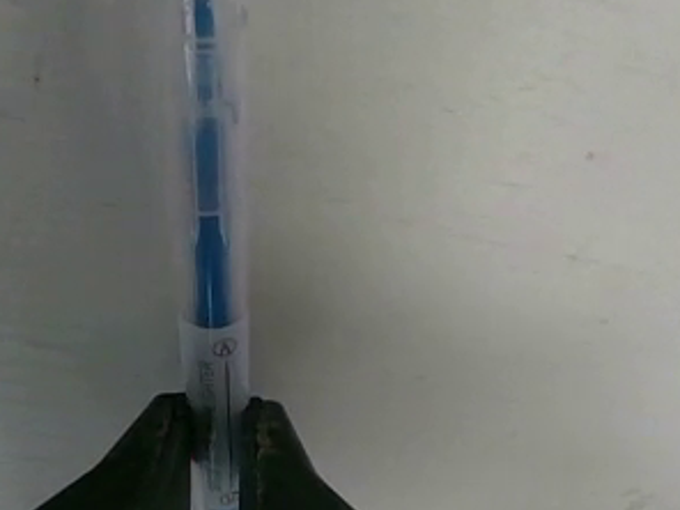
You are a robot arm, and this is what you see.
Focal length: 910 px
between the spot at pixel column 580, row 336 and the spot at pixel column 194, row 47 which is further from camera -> the spot at pixel column 580, row 336
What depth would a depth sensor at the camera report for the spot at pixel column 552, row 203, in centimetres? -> 14.2 cm
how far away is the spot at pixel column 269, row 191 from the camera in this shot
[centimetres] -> 12.6 cm
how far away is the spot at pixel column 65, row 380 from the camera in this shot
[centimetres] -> 14.1 cm
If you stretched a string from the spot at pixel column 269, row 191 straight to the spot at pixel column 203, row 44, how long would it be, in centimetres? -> 2.5 cm
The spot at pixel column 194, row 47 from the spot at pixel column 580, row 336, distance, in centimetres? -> 9.2 cm
